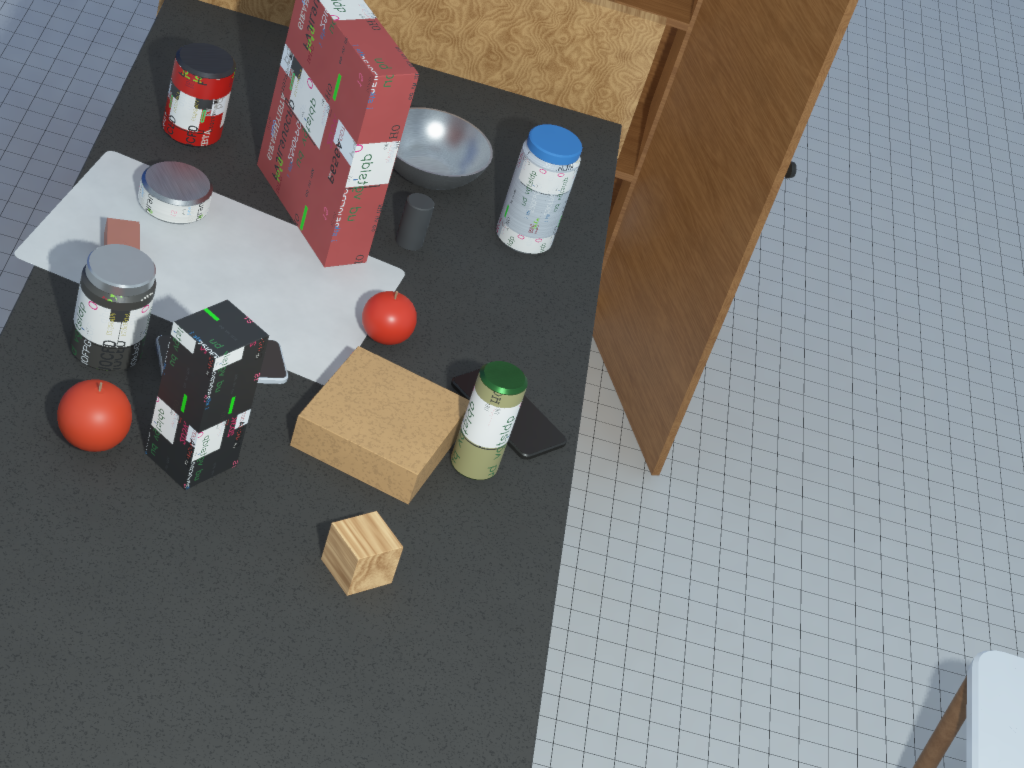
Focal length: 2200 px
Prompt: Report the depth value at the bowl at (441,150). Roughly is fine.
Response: 2.9 meters

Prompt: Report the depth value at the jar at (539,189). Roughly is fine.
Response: 2.7 meters

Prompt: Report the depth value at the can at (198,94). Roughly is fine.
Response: 2.7 meters

